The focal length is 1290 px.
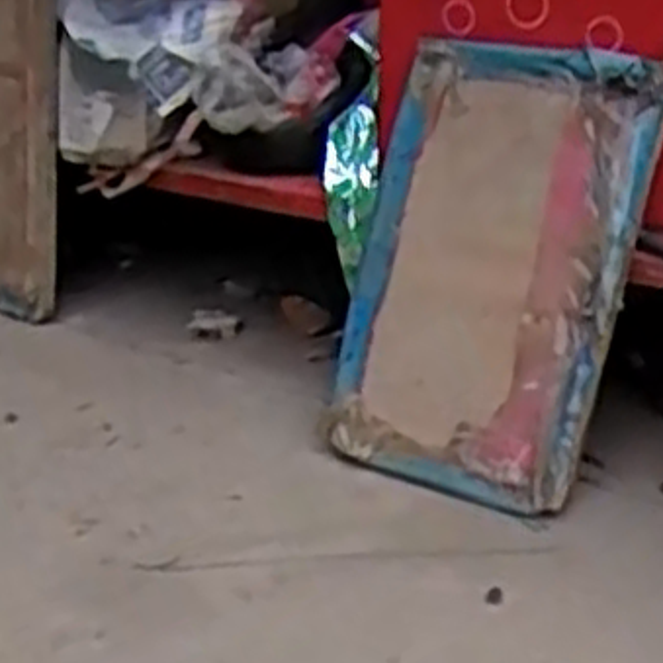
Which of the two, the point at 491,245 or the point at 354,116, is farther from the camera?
the point at 354,116

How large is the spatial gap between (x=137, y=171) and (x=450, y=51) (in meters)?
0.536

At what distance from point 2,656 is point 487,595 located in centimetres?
41.7

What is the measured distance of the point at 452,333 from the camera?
1.335 metres

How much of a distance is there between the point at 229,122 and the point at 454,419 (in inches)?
19.43

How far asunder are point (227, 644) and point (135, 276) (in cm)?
92.0

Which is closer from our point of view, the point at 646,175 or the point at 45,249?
the point at 646,175

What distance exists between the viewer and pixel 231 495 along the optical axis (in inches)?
52.88

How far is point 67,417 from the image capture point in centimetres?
154.4

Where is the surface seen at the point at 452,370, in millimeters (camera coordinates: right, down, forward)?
(125, 40, 1327)

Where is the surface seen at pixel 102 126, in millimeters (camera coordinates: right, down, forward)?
(-302, -272, 1728)

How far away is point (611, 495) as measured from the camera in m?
1.318

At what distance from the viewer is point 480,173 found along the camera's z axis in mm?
1332

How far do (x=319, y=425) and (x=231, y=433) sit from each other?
11.2cm

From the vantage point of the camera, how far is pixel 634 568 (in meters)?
1.195

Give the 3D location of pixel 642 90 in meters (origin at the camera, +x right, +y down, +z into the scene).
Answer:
(0.296, -0.229, 1.216)

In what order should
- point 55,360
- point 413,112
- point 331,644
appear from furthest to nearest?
point 55,360
point 413,112
point 331,644

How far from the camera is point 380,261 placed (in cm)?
141.7

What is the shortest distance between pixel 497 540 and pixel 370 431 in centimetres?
20.5

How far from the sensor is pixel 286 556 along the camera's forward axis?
1.244 meters

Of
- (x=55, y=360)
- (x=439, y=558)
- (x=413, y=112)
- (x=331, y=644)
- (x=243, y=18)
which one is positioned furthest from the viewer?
(x=55, y=360)

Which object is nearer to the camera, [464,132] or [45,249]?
[464,132]

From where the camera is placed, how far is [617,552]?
1.222 metres
